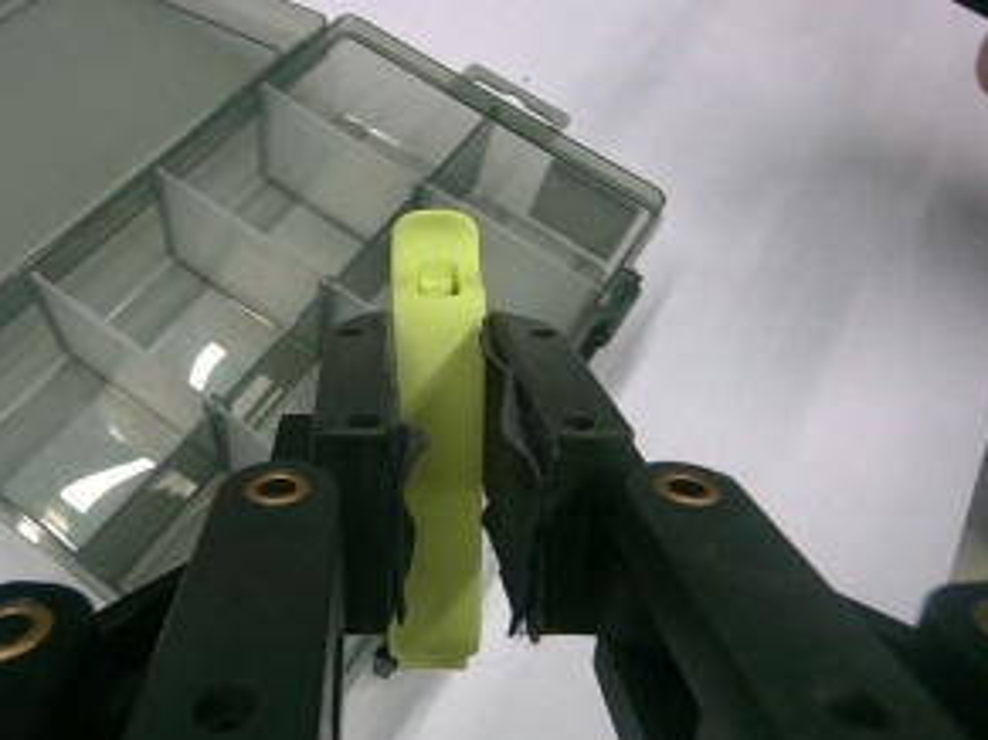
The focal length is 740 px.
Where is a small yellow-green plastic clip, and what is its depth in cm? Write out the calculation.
Location: (436, 290)
Opposite edges: (437, 212), (437, 667)
Size in the image = 667 - 212 = 455 px
True size: about 6.2 cm
Depth = focal length * true size / size in the image = 740 * 6.2 / 455 = 10.1 cm
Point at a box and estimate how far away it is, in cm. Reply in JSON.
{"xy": [49, 212], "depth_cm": 24.1}
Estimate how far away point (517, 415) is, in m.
0.089
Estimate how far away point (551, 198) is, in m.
0.260
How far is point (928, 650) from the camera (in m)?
0.062
